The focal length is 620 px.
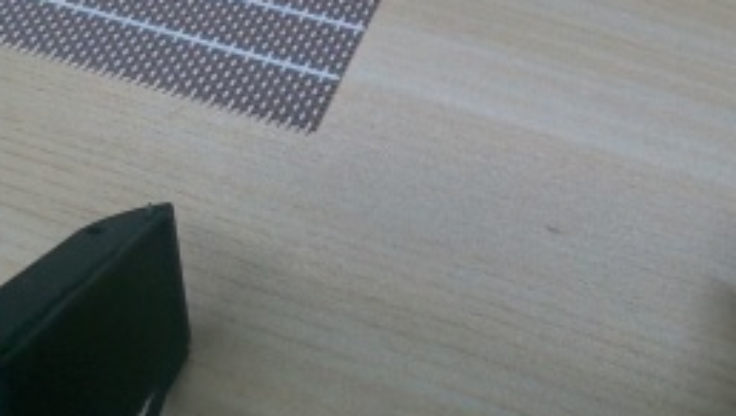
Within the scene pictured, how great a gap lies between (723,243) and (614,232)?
0.018 m

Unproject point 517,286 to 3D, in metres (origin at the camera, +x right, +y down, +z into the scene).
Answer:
(0.024, 0.013, 0.099)

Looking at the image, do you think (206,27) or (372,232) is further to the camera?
(206,27)

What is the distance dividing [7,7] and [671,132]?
135mm

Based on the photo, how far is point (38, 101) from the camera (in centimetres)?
12.2

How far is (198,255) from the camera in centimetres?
10.6

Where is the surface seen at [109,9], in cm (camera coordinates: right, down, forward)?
(-5.2, -4.1, 13.1)

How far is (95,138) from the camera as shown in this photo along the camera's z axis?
11.8cm

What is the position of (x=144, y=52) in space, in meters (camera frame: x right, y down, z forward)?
(-0.044, -0.031, 0.125)

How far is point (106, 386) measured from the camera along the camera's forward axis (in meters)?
0.070

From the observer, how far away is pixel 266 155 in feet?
0.371

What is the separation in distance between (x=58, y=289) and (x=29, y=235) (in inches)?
2.07

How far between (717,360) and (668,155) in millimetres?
36

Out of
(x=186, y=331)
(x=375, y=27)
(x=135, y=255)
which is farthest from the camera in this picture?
(x=375, y=27)

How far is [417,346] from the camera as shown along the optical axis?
0.097 metres

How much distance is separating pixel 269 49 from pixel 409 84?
2.9 cm

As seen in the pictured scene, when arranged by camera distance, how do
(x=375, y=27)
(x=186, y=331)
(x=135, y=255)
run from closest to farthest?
(x=135, y=255) → (x=186, y=331) → (x=375, y=27)

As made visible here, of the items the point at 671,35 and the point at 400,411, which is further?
the point at 671,35

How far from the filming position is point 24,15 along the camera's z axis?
132 mm

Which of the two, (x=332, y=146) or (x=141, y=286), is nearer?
(x=141, y=286)

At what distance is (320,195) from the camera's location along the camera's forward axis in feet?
0.357

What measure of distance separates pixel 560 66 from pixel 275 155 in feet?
0.186

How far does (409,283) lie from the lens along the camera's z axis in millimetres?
101
